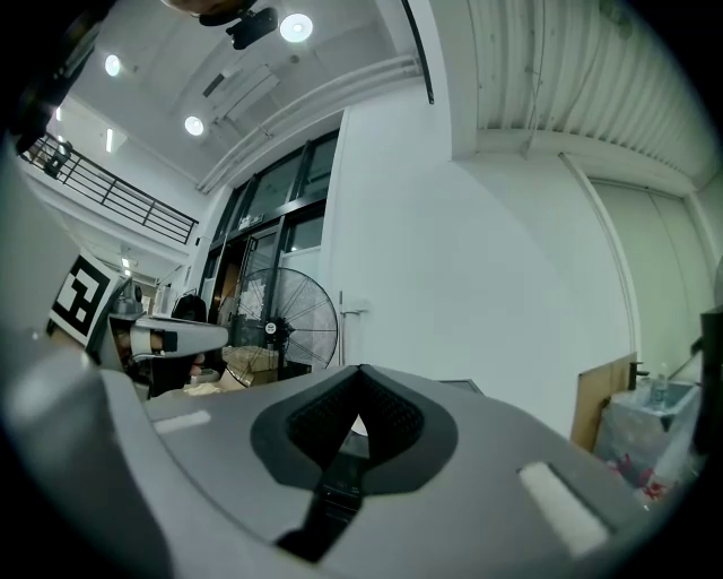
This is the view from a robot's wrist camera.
Of the point at (267,148) and the point at (423,305), which sits deeper in the scene? point at (267,148)
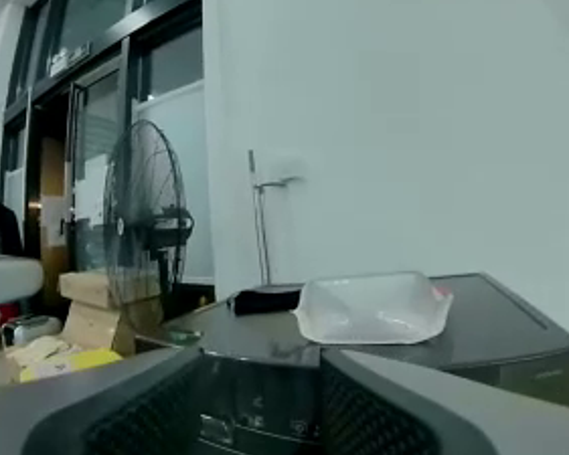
Of the point at (55,178) and the point at (355,215), which sits deeper in the scene? point at (55,178)
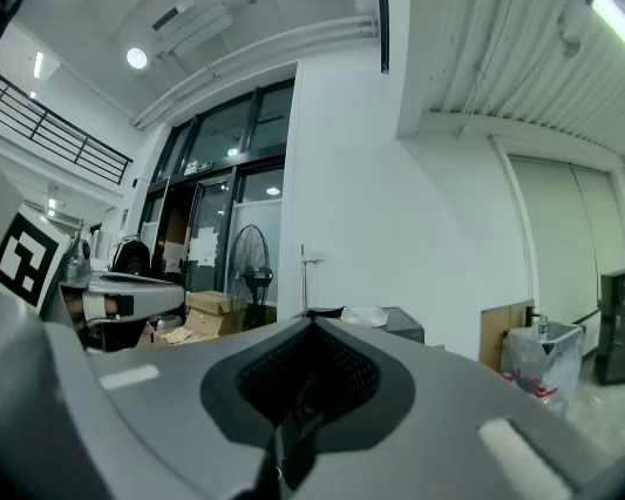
Of the point at (224,256) and the point at (420,222), which sits deeper in the scene? point at (224,256)
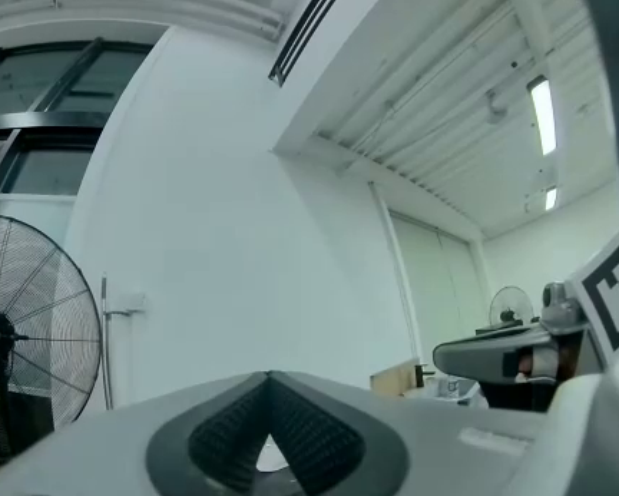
Of the point at (413,230) and the point at (297,113), which sits deeper in the scene? point at (413,230)
